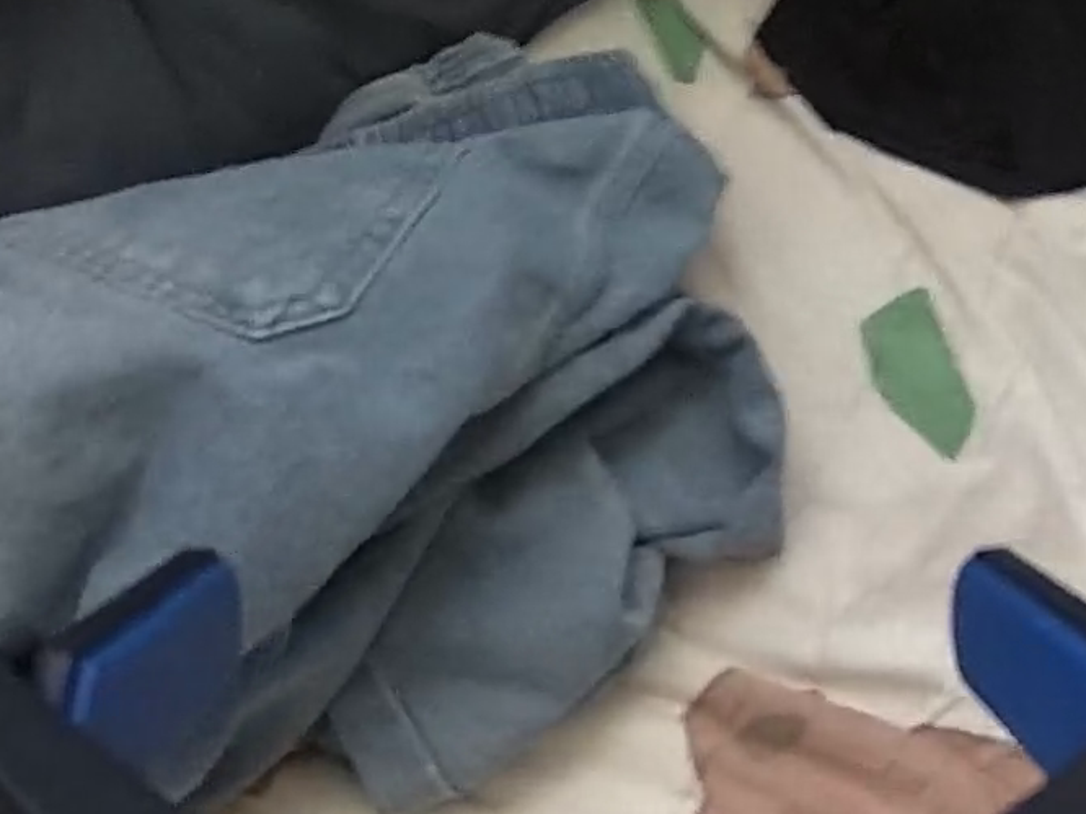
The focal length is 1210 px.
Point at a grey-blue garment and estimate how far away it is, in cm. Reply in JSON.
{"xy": [410, 371], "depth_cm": 35.4}
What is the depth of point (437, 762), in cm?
39.6
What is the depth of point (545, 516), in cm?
42.1
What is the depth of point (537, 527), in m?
0.419
